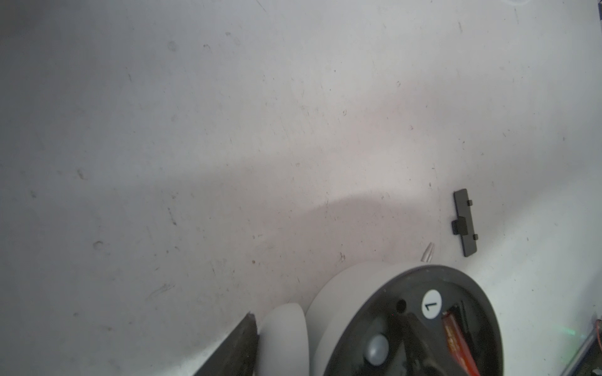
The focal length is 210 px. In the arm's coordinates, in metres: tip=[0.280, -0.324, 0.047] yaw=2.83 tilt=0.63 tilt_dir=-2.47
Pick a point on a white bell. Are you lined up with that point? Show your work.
White bell: pixel (286, 339)
Going straight down, the gripper lands at: (311, 314)
Offset right in the image ≈ -0.014 m
Offset up in the image ≈ -0.003 m
Image right, in the arm's axes = (cos(yaw), sin(yaw)) = (cos(2.83), sin(2.83)) = (-0.952, 0.307)
Image up, in the arm's axes = (-sin(yaw), cos(yaw)) = (-0.307, -0.952)
Move = offset right × image right + offset up × image up = -0.014 × (-0.952, 0.307) + (-0.003) × (-0.307, -0.952) = (0.014, -0.001) m
Target = tip + move = (0.280, -0.324) + (0.014, -0.001) = (0.294, -0.325) m
Length of the move = √(0.014² + (-0.001)²) = 0.014 m
Lined up (within 0.02 m)? 0.014 < 0.02, so yes
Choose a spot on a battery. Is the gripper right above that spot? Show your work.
Battery: pixel (456, 339)
Going straight down, the gripper lands at: (311, 314)
Offset right in the image ≈ 0.072 m
Offset up in the image ≈ -0.017 m
Image right, in the arm's axes = (cos(yaw), sin(yaw)) = (cos(2.83), sin(2.83)) = (-0.952, 0.307)
Image up, in the arm's axes = (-sin(yaw), cos(yaw)) = (-0.307, -0.952)
Move = offset right × image right + offset up × image up = 0.072 × (-0.952, 0.307) + (-0.017) × (-0.307, -0.952) = (-0.063, 0.038) m
Target = tip + move = (0.280, -0.324) + (-0.063, 0.038) = (0.217, -0.286) m
Length of the move = √((-0.063)² + 0.038²) = 0.074 m
Lined up (within 0.02 m)? 0.074 ≥ 0.02, so no
